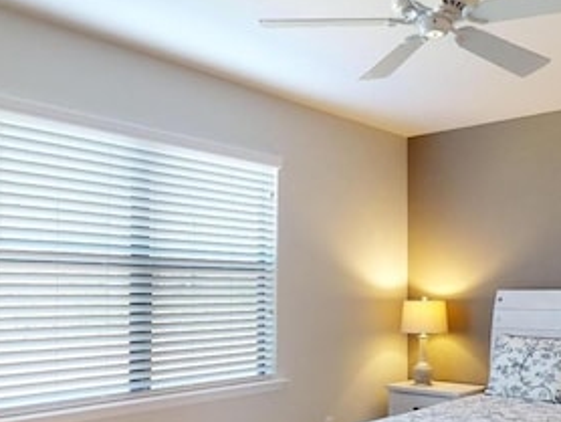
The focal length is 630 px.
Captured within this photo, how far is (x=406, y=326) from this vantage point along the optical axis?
457 centimetres

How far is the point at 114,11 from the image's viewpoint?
3.19m

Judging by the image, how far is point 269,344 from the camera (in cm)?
414

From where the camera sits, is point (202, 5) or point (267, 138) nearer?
point (202, 5)

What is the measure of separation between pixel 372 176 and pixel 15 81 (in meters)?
2.49

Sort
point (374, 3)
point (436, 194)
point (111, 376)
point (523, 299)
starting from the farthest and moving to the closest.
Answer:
point (436, 194)
point (523, 299)
point (111, 376)
point (374, 3)

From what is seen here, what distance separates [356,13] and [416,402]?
274cm

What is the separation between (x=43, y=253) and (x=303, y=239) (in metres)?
1.66

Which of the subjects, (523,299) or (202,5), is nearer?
(202,5)

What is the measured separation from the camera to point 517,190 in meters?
4.41

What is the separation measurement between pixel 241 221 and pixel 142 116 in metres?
0.85

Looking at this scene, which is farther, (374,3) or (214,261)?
(214,261)

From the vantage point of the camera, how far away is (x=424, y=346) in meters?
4.71

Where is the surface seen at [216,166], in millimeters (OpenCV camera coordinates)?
(-350, -251, 4002)

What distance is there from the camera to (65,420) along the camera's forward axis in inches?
126

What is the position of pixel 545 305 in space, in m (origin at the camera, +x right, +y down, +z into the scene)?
(1.81, 0.64, 4.03)

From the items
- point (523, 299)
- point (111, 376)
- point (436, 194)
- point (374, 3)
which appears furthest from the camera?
point (436, 194)

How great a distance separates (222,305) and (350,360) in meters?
1.14

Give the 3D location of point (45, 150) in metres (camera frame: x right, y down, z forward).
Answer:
(-1.07, -0.27, 3.33)

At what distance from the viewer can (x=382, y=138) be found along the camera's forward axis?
16.4 feet

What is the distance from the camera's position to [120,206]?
11.7 feet

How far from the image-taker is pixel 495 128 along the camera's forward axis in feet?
15.1

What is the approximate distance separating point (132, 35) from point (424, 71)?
1556 mm
